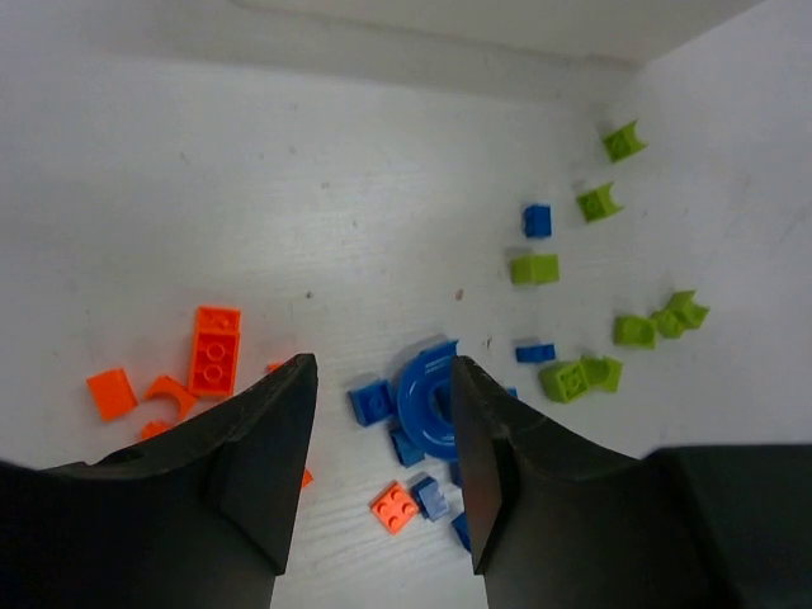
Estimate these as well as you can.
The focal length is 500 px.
If the orange lego at (111, 390) and the blue brick at (537, 216) swapped places, which way would the orange lego at (111, 390) have to move across the image, right or left? -> Right.
If the photo were flipped vertically, which side would the orange lego at (111, 390) be on, left or right? -> Left.
If I stand where the camera is, which way do I move my hand to go from the blue lego at (373, 400) to the blue brick at (537, 216), right or left? -> Right.
If the lens is focused on the blue brick at (537, 216), should I tell the photographer to turn the focus farther or nearer to sharpen the orange lego at (111, 390)? -> Nearer.
Suppose the blue brick at (537, 216) were placed in the orange lego at (111, 390)'s spot. Would it appear smaller in the camera image than it does now? -> No.
